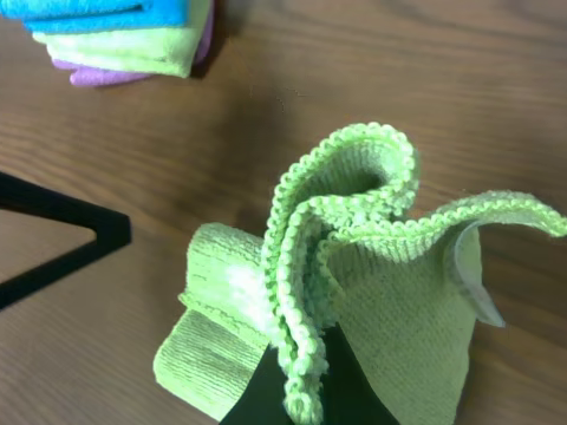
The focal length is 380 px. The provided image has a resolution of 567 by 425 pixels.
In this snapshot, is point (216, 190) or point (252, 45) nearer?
point (216, 190)

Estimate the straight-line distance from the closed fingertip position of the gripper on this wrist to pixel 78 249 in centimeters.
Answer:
12.6

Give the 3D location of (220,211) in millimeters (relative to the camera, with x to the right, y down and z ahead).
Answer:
(-45, 0, 281)

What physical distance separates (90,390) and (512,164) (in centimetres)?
30.9

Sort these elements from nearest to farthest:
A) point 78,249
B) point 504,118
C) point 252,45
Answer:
point 78,249, point 504,118, point 252,45

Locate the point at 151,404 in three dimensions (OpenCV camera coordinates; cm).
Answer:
(-8.3, 12.1, 24.5)

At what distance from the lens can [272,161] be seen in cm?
28.2

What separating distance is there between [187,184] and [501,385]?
24.2cm

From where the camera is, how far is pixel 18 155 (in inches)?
15.52

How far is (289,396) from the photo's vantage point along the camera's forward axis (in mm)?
63

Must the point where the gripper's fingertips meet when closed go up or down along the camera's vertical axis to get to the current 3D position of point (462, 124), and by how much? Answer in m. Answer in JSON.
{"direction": "up", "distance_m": 0.091}

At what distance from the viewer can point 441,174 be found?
0.764 ft

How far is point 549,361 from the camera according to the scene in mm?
179

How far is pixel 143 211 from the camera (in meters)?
0.31

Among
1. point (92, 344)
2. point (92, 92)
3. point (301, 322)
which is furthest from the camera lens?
point (92, 92)

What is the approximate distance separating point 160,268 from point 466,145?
0.737 feet

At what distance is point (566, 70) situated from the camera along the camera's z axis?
0.23 meters

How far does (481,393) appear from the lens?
0.18 m

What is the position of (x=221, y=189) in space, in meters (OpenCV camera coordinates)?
(-0.046, -0.017, 0.288)

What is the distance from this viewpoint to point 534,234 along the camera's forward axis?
20.1 cm

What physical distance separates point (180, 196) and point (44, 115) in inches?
8.52

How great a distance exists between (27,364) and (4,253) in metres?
0.11

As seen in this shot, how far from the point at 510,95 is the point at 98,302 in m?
0.32

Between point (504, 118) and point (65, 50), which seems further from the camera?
point (65, 50)

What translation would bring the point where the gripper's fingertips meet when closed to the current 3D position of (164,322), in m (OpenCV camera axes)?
(-0.084, 0.040, 0.169)

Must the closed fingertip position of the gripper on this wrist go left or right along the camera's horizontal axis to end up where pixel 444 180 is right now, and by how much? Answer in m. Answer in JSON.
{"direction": "right", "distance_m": 0.095}

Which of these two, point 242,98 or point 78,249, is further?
point 242,98
